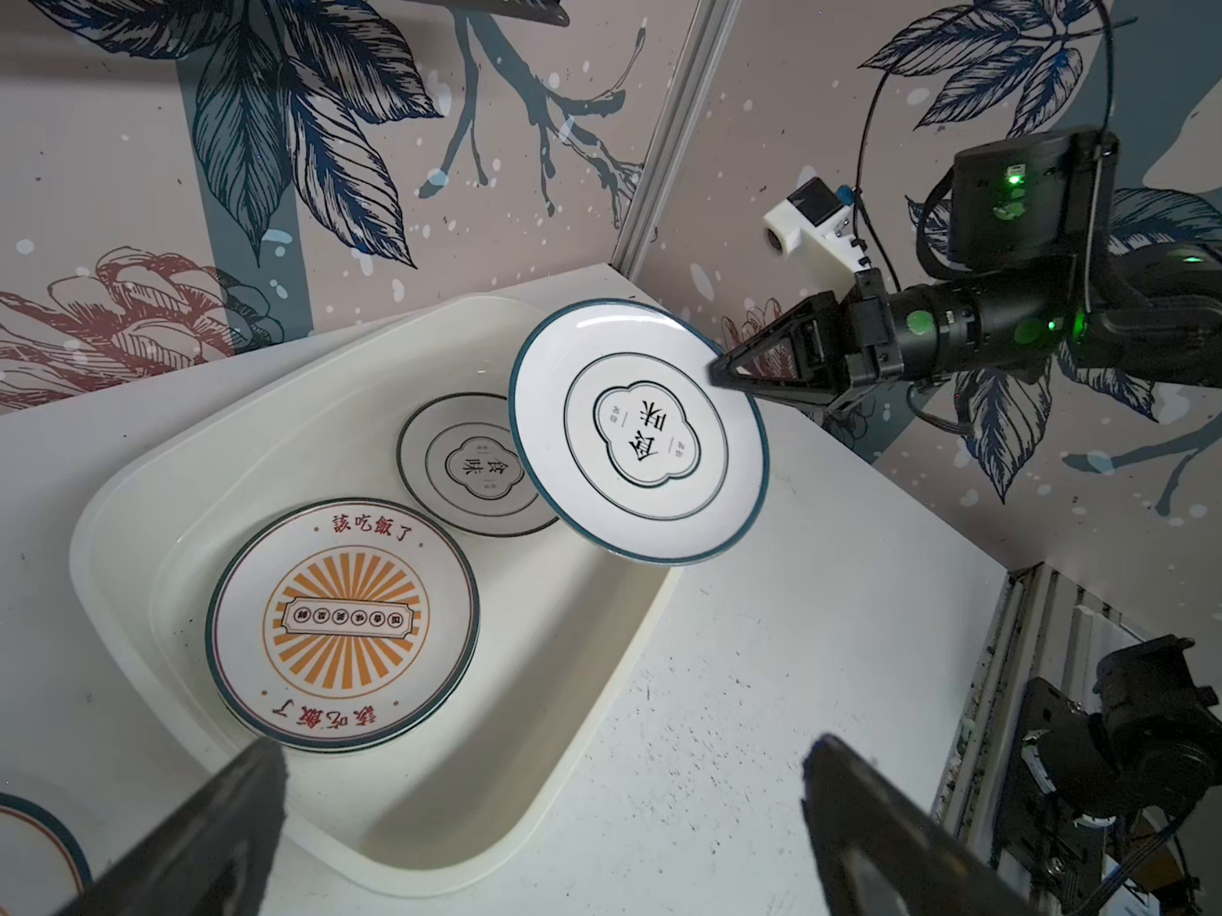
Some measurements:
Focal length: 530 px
Determine the physical width of the plate @ (345, 598). Use meters.
Approximately 0.177 meters.

Can you tell how far the plate @ (345, 598) is from the camera (meters)?
0.389 meters or so.

